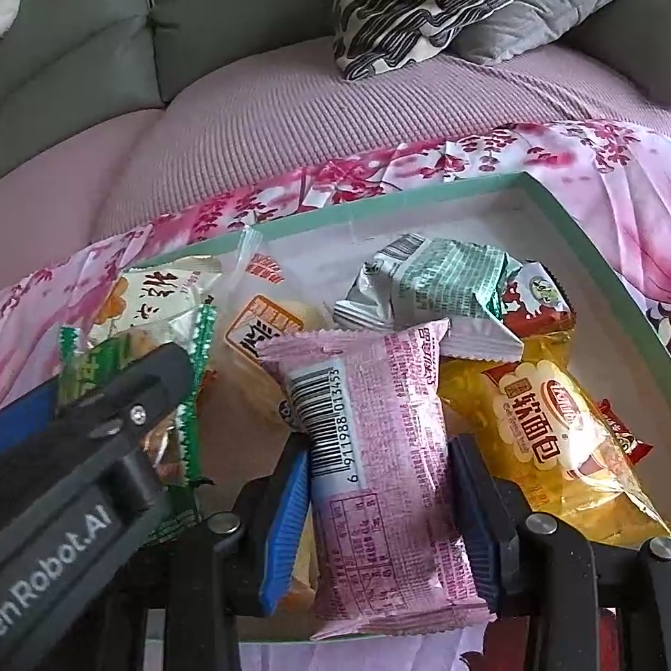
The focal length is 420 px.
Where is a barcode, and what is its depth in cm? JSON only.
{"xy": [323, 427], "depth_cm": 11.0}
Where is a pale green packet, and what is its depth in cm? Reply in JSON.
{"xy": [437, 275], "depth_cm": 16.1}
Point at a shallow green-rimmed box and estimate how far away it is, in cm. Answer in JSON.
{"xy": [645, 355], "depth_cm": 17.3}
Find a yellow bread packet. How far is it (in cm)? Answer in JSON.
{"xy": [547, 433], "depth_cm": 12.5}
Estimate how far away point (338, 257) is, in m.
0.264
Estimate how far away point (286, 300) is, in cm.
17.5
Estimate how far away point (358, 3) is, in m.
0.420
